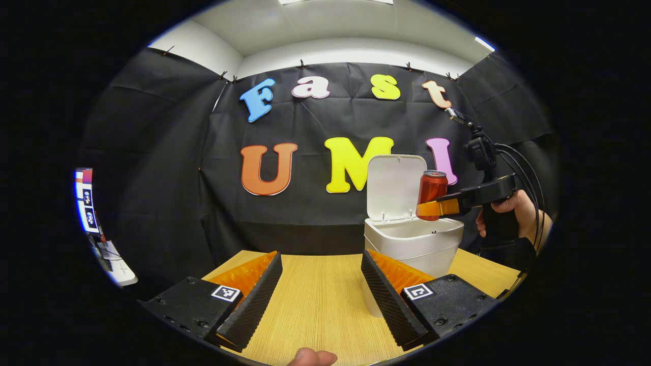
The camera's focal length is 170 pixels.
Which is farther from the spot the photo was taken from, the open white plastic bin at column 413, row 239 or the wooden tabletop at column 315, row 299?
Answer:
the wooden tabletop
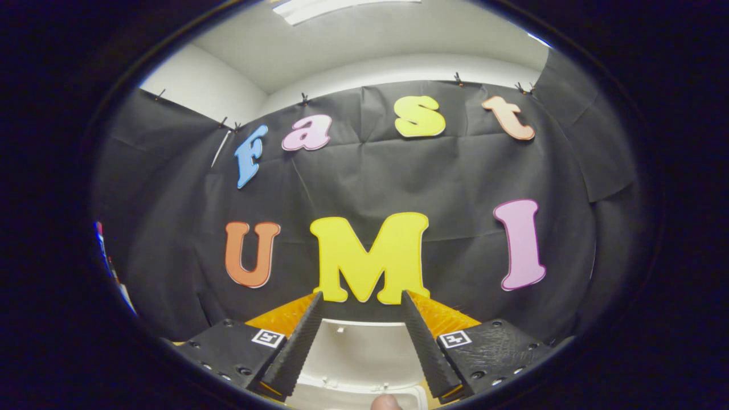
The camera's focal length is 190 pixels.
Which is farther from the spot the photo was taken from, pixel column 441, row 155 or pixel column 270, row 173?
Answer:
pixel column 270, row 173
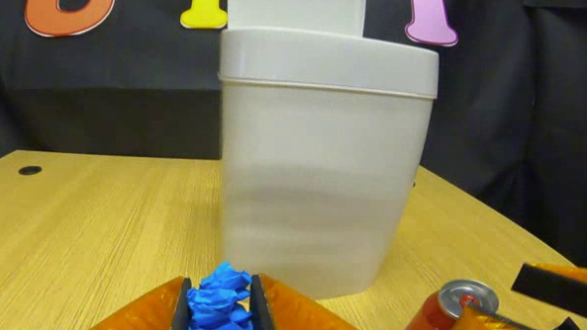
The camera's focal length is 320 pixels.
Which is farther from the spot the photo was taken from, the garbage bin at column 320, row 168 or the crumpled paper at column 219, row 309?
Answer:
the garbage bin
